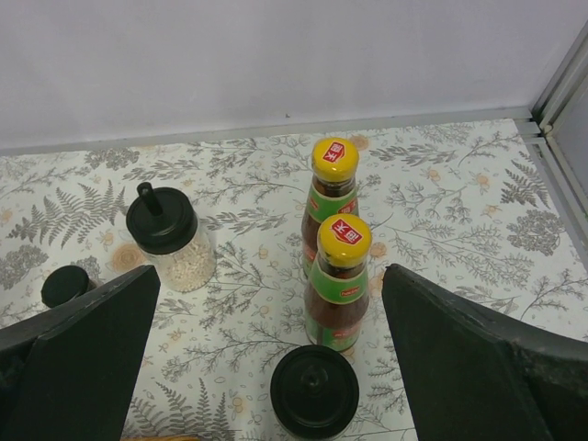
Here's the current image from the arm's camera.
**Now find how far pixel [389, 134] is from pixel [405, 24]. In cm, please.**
They're about 13.7 cm apart.

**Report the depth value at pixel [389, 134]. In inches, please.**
21.6 in or so.

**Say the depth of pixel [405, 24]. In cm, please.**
46.7 cm from the camera.

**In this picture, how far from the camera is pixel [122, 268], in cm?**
The camera is 45.2 cm from pixel [122, 268].

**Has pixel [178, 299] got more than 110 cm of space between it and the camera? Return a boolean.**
False

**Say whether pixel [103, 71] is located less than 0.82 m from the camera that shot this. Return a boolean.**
True

